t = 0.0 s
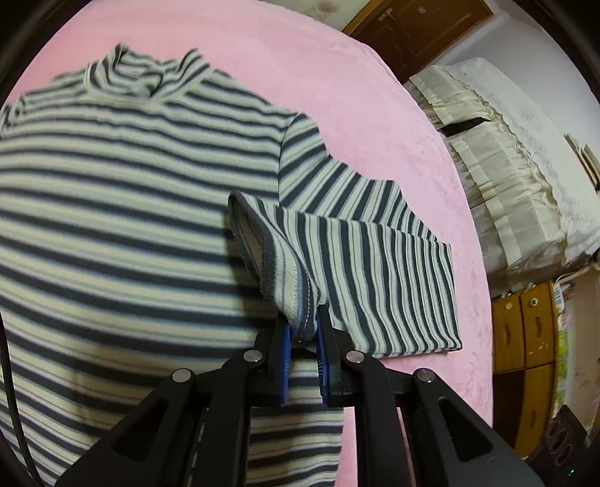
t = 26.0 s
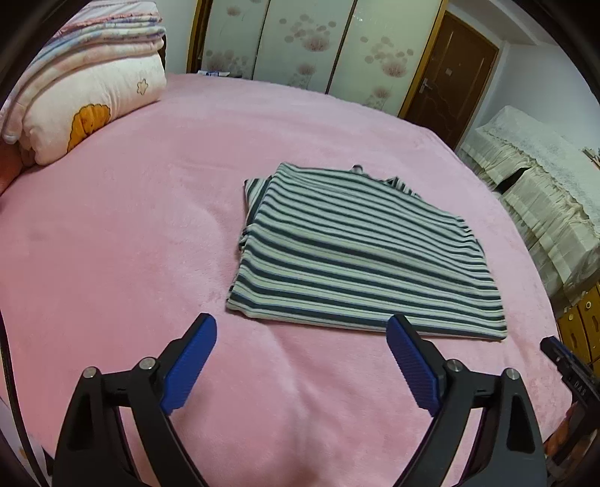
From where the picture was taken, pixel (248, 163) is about 375 millimeters away.
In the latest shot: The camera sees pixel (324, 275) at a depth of 243 millimeters.
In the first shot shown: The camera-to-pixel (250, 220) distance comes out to 124 millimeters.
